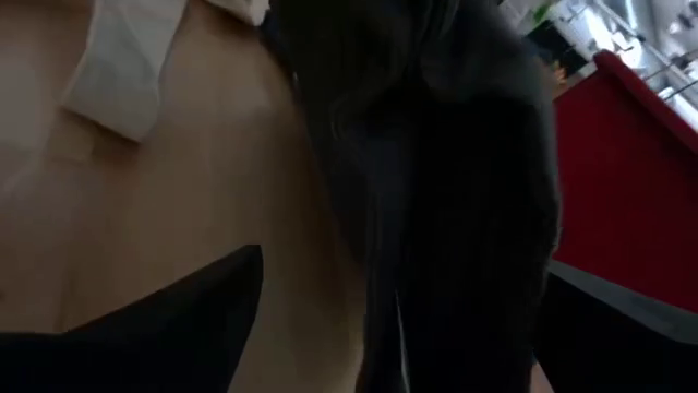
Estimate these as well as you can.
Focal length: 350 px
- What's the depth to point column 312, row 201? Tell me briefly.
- I'd estimate 0.253m.
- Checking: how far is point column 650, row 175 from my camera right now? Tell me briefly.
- Looks like 0.388m.
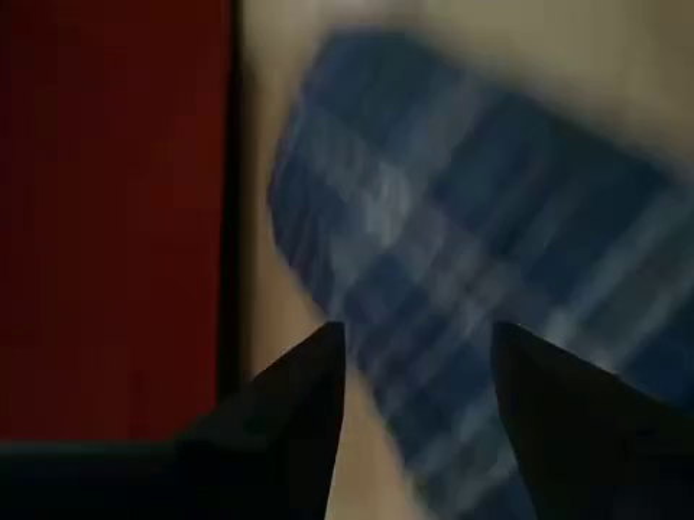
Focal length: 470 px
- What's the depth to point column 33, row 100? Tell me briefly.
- I'd estimate 0.357m.
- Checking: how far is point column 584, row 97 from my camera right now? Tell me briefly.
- Looks like 0.201m.
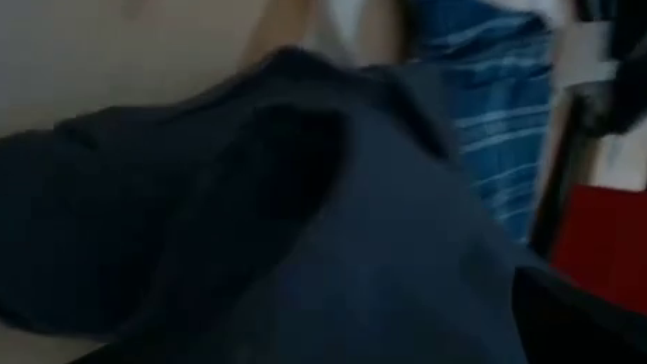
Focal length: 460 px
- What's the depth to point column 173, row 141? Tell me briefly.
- I'd estimate 0.149m.
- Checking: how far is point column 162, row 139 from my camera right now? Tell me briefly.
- Looks like 0.148m.
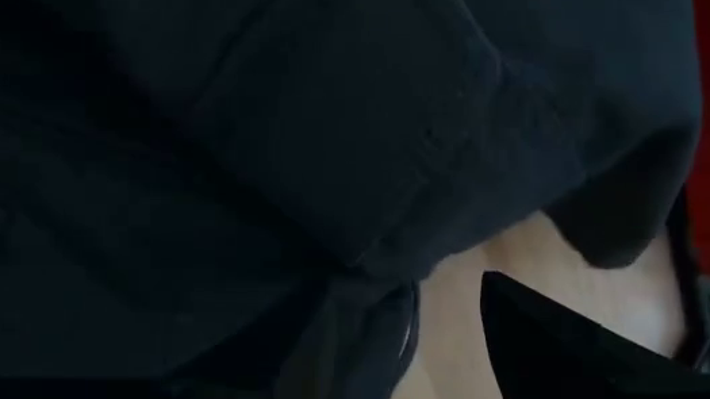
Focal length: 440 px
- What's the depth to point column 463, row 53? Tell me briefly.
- I'd estimate 0.101m.
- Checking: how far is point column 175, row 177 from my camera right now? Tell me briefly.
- Looks like 0.167m.
